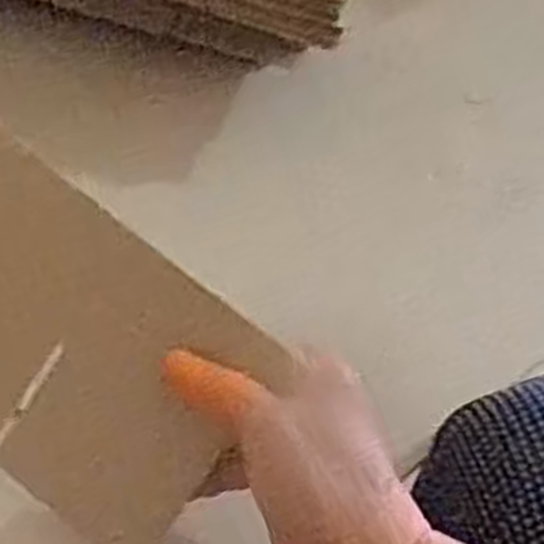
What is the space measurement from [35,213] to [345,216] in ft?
0.761

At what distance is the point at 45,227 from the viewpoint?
402 mm

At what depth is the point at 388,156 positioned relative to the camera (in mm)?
605

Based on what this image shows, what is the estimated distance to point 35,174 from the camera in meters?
0.398

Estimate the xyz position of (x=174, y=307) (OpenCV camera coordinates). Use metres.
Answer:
(-0.039, 0.014, 0.391)

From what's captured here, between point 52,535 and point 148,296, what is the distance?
121mm

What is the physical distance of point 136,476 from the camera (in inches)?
16.07

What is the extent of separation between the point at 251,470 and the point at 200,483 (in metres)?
0.037

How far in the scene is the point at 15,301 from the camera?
1.349 feet

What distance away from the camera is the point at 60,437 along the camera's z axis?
413 mm

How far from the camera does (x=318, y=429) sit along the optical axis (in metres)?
0.366

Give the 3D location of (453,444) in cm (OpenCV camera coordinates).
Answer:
(8.2, 7.9, 47.3)

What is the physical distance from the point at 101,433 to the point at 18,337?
0.176 ft

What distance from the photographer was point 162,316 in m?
0.393

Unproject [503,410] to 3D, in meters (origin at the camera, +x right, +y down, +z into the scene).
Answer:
(0.105, 0.063, 0.472)

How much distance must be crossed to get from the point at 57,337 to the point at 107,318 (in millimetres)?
25

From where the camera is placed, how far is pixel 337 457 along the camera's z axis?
36.4 centimetres
